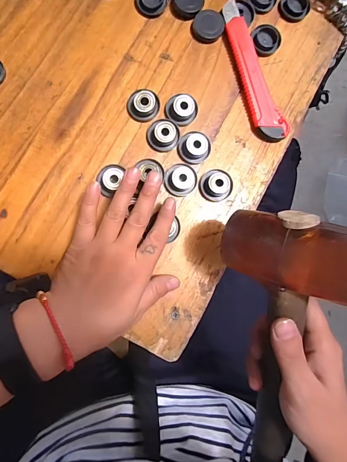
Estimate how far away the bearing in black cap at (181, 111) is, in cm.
31.8
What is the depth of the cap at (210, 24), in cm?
33.2
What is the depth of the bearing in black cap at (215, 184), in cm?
31.4
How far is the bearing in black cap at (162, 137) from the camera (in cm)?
31.2
